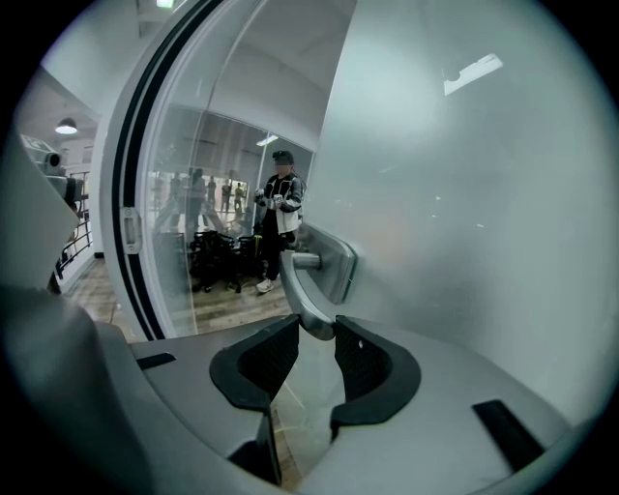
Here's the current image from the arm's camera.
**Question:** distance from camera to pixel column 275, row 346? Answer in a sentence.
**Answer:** Pixel column 275, row 346 lies at roughly 7 cm from the camera.

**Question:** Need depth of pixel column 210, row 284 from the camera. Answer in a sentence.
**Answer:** Relative to the camera, pixel column 210, row 284 sits at a depth of 146 cm.

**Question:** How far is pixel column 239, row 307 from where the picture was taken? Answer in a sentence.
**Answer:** The estimated depth of pixel column 239, row 307 from the camera is 130 cm.

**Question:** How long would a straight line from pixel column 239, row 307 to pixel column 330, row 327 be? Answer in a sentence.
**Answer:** From pixel column 239, row 307 to pixel column 330, row 327 it is 152 cm.

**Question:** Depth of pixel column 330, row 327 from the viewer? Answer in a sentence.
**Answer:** From the lens, pixel column 330, row 327 is about 10 cm away.

